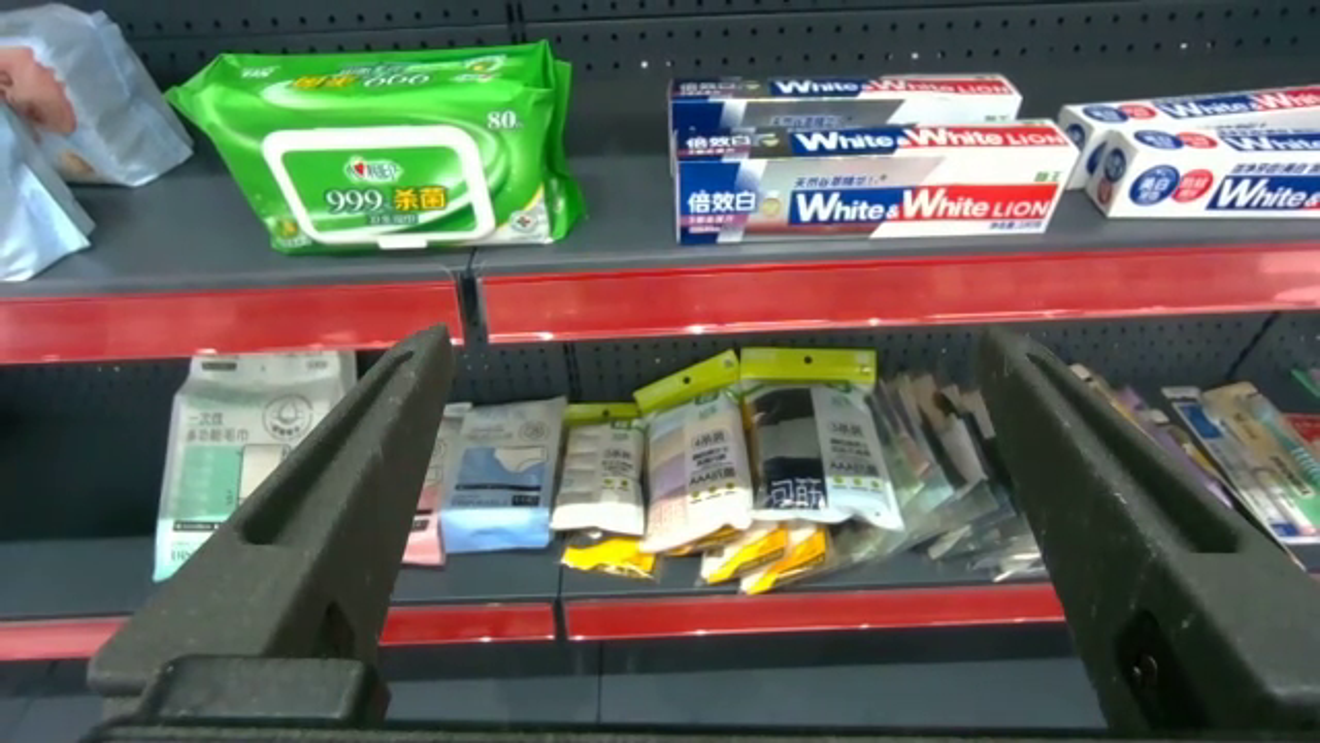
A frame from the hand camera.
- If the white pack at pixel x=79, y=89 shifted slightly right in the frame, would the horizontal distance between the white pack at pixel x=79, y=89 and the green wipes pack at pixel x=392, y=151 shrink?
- Yes
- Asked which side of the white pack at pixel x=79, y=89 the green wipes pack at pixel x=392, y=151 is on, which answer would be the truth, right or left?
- Right
